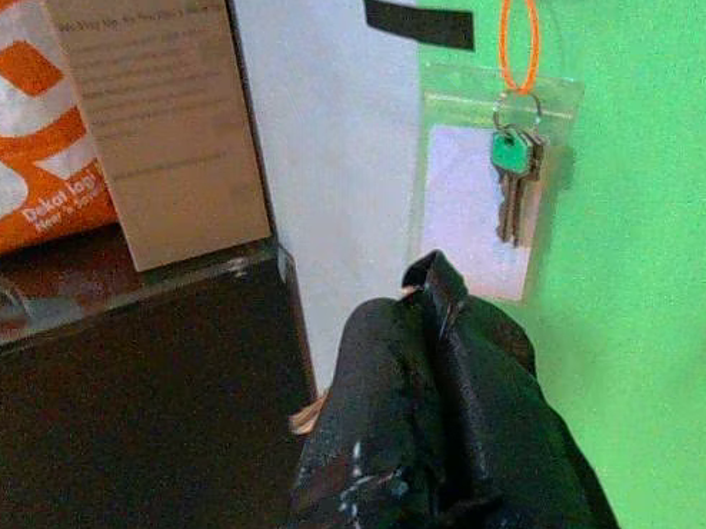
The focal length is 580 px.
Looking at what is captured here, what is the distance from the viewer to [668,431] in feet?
0.727

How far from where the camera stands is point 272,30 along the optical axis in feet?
1.670

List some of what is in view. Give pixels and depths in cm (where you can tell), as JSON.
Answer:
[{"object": "white wall", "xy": [323, 156], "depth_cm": 48.5}, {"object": "low black cabinet", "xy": [93, 425]}, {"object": "tall cardboard box", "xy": [149, 97], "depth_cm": 58.0}]

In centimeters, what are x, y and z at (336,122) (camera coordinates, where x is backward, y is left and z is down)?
(-44.0, 1.3, -10.8)

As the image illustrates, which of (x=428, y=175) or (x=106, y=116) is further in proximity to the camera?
(x=106, y=116)

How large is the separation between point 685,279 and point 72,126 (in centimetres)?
68.5

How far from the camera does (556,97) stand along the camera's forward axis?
0.742ft

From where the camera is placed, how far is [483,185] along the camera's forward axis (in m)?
0.242

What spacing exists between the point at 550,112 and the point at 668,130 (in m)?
0.050

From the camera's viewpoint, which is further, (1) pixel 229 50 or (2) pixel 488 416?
(1) pixel 229 50

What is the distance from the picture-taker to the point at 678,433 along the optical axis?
0.218 meters

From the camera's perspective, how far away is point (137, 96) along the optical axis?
22.67 inches

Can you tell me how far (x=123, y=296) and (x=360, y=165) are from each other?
0.333 metres

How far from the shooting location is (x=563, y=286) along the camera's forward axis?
25.5 cm

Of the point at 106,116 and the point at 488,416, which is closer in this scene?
the point at 488,416

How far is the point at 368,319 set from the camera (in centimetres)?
8.3

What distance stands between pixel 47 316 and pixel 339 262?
320 millimetres

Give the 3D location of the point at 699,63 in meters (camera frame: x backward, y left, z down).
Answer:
(-0.173, -0.108, -0.062)
